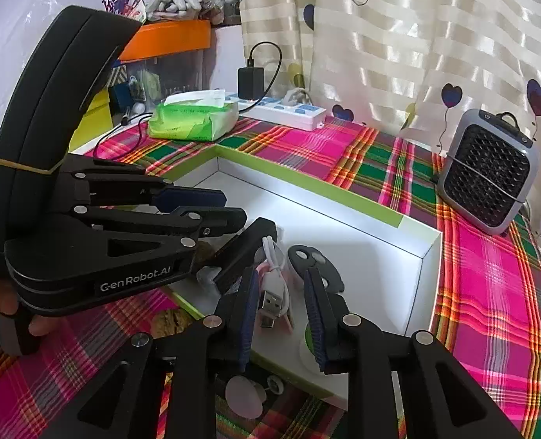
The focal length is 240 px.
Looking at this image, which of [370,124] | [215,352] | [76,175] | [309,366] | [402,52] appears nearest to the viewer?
[215,352]

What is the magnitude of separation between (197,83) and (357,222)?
565 mm

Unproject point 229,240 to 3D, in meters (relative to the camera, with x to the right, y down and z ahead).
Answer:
(-0.029, 0.015, 0.170)

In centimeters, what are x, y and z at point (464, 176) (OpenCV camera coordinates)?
(22.8, -4.9, 21.3)

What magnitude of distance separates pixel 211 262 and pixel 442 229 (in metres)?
0.239

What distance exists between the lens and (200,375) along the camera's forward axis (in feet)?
0.177

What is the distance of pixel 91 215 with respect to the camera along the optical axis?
8.5 centimetres

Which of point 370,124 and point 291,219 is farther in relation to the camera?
point 370,124

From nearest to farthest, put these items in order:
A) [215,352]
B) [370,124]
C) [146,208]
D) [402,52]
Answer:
[215,352] < [146,208] < [402,52] < [370,124]

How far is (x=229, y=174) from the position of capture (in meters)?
0.266

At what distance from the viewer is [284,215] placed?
0.728ft

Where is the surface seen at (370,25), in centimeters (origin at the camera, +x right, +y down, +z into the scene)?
(16.7, -33.2, 28.6)

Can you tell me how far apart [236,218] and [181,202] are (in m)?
0.040

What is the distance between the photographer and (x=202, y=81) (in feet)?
1.818

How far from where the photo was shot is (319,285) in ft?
0.332

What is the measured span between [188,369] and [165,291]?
94mm

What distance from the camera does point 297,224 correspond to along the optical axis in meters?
0.215

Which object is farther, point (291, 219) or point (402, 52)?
point (402, 52)

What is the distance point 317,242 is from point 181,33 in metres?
0.520

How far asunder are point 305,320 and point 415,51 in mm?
438

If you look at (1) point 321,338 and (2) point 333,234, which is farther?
(2) point 333,234

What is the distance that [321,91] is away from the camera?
42.9 centimetres

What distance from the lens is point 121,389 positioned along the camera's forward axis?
49 millimetres
